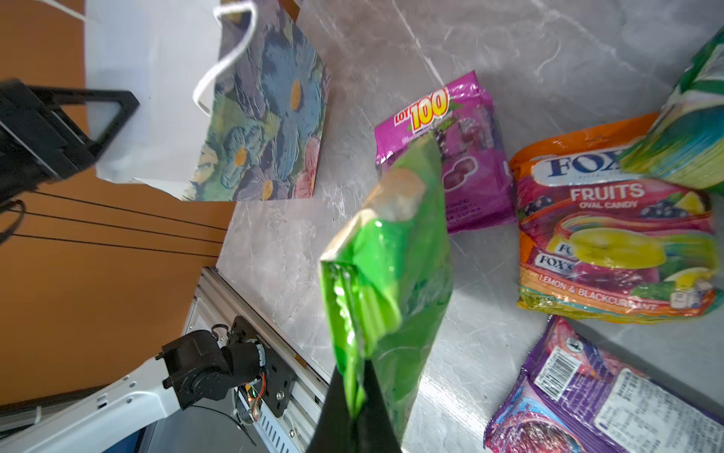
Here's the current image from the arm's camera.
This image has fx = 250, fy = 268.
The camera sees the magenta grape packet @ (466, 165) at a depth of 9.9 inches.
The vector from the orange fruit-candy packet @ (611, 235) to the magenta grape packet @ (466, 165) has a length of 4.8 inches.
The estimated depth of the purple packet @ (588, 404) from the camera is 7.7 inches.
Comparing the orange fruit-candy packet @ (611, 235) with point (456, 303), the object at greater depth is point (456, 303).
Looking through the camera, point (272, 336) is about 18.3 inches away.
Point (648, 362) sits 8.0 inches from the camera.
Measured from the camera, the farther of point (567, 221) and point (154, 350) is point (154, 350).
